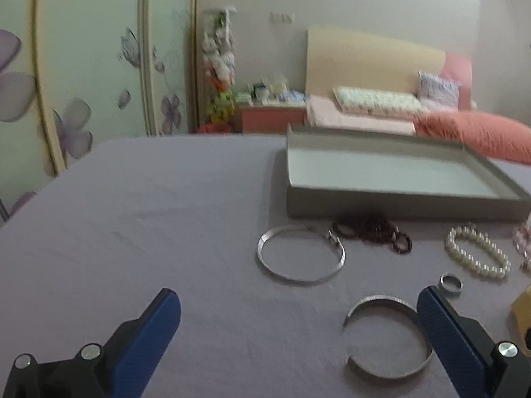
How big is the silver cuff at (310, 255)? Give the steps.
True span: about 7.6 cm
Opposite edges: (257, 249), (345, 260)
Span in pixels = sqrt((345 - 257)^2 + (260 - 249)^2) = 89 px
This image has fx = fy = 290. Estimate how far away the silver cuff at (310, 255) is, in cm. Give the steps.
Distance = focal length * true span / span in pixels = 290 * 7.6 / 89 = 24.8 cm
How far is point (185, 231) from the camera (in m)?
0.254
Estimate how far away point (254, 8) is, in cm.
177.1
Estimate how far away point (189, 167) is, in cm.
36.9
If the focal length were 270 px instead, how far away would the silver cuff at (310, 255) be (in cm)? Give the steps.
Distance = focal length * true span / span in pixels = 270 * 7.6 / 89 = 23.1 cm
